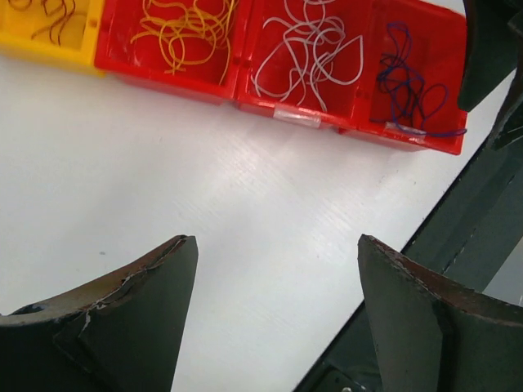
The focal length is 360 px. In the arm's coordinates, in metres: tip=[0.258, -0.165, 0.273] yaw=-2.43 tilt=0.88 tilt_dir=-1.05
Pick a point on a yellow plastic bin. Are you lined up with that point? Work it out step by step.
Yellow plastic bin: pixel (37, 30)
Where the gripper would land if lowered straight down: (230, 211)
Gap right in the image ≈ -0.189 m
Gap up in the image ≈ 0.180 m
Image right, in the arm's axes = (cos(yaw), sin(yaw)) = (cos(-2.43), sin(-2.43)) = (-0.757, -0.653)
Image up, in the arm's axes = (-sin(yaw), cos(yaw)) = (0.653, -0.757)
Move = gap right × image right + gap up × image up = -0.189 × (-0.757, -0.653) + 0.180 × (0.653, -0.757) = (0.261, -0.013) m
Target = tip + move = (0.258, -0.165) + (0.261, -0.013) = (0.519, -0.178) m
Length of the move = √(0.261² + (-0.013)²) = 0.261 m
Lined up (within 0.02 m)? 0.261 ≥ 0.02, so no
